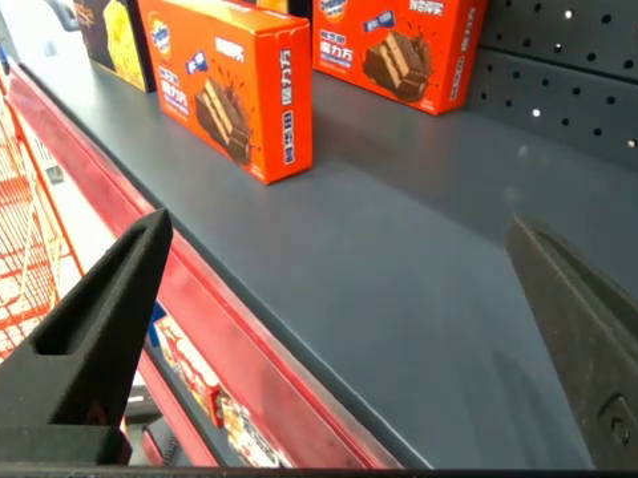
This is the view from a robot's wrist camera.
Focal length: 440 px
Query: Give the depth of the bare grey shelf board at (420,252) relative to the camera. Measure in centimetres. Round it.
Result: The bare grey shelf board at (420,252) sits about 27 centimetres away.
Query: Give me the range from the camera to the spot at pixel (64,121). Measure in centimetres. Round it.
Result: That's 41 centimetres.
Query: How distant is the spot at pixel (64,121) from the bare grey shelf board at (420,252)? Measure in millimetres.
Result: approx 358 millimetres
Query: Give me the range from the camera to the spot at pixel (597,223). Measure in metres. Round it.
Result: I'd estimate 0.29 metres.
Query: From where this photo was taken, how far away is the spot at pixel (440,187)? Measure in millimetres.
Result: It's roughly 320 millimetres from the lens.
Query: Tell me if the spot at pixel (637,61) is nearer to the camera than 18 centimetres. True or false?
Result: False
